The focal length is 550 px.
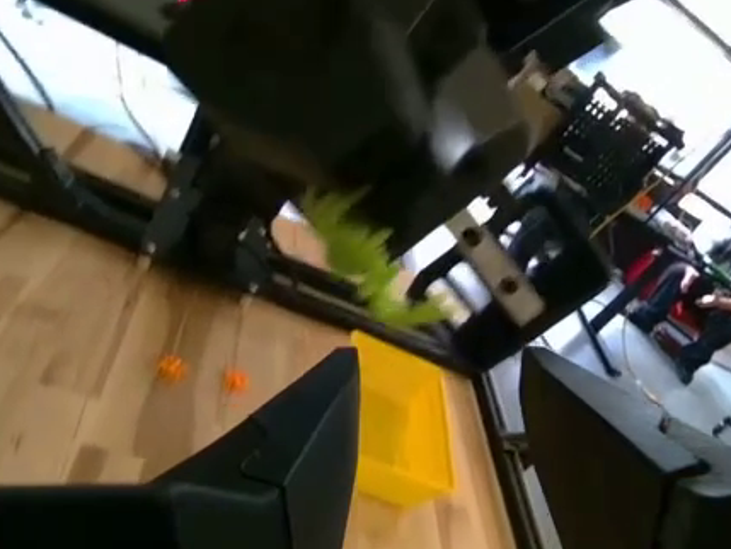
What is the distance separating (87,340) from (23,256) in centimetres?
10.1

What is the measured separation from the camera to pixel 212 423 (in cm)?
47.1

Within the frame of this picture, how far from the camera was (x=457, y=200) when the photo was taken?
0.456ft

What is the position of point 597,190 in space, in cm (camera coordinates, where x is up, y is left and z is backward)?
(36.9, -101.6, -236.9)

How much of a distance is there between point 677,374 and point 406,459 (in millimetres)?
3656

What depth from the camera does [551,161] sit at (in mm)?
2344

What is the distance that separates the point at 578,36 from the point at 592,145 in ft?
7.63

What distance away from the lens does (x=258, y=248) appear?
63.2 cm

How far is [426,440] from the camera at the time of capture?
1.789ft

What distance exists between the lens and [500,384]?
0.72 m

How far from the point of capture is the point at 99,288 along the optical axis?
0.52 m

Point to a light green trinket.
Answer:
(370, 263)

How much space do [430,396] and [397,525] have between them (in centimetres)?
13.9

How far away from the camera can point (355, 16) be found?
98mm

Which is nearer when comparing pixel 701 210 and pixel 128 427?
pixel 128 427

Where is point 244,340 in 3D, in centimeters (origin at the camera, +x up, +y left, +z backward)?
(-6.6, 12.0, -56.2)

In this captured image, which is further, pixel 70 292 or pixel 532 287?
pixel 70 292

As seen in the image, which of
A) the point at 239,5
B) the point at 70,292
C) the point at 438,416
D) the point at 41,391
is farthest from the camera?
the point at 438,416
